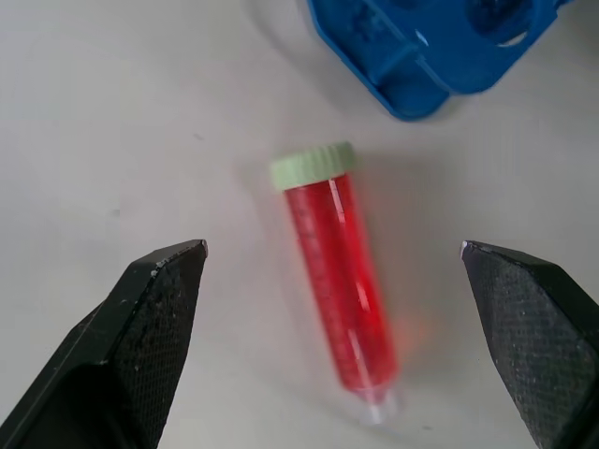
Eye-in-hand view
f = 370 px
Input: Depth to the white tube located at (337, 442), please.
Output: I can't find the white tube in this picture.
